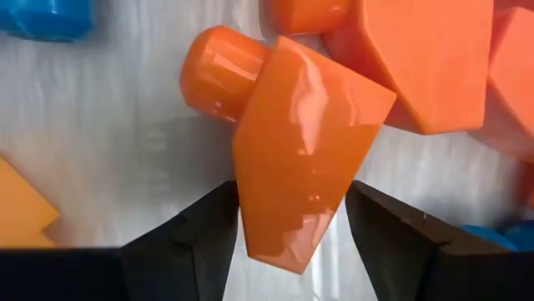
Nearer to the end effector: the orange block located at <314, 115> or the small blue block located at <43, 20>?
(A) the small blue block
(B) the orange block
(B)
